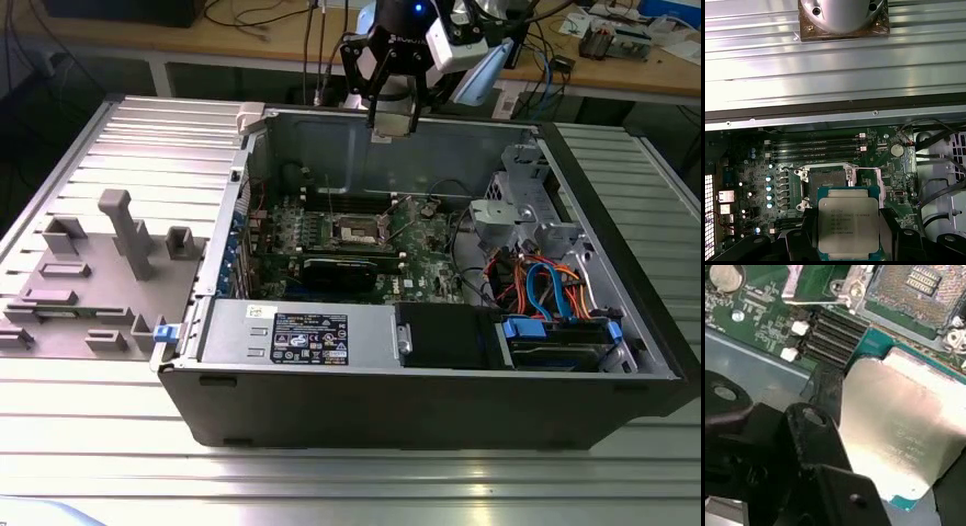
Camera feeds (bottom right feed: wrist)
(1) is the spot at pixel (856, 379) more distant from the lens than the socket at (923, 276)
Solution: No.
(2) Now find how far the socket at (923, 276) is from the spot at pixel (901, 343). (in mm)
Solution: 174
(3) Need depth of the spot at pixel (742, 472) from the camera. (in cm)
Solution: 10.5
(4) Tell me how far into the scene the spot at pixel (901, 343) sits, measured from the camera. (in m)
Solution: 0.150
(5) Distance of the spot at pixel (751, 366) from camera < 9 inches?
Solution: No.
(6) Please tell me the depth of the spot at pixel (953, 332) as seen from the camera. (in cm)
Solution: 32.2
